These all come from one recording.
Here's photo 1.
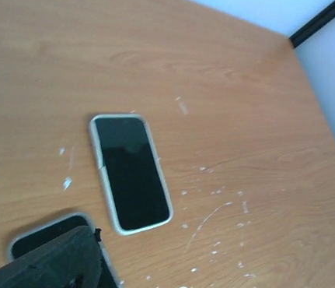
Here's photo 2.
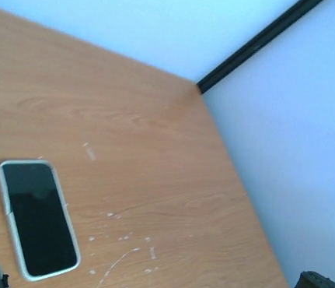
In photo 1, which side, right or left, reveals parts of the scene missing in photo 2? Left.
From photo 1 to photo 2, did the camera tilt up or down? Up.
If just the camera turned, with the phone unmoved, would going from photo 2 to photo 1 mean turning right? No.
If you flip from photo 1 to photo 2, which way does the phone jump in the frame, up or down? Down.
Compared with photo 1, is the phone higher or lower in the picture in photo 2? Lower.
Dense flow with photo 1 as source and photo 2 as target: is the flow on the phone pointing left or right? Left.
